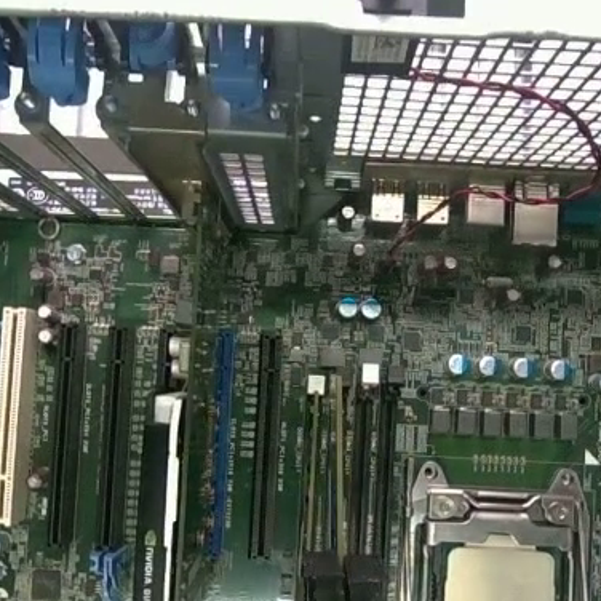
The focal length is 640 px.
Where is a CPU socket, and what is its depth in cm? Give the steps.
Pixel: (496, 560)
Edges: (403, 554), (589, 556)
Span in the image = sqrt((589 - 403)**2 + (556 - 554)**2) = 186 px
Actual span ~ 7.5 cm
Distance = focal length * actual span / span in the image = 640 * 7.5 / 186 = 25.8 cm
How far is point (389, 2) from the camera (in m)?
0.12
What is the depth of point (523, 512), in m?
0.25
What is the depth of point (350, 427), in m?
0.26
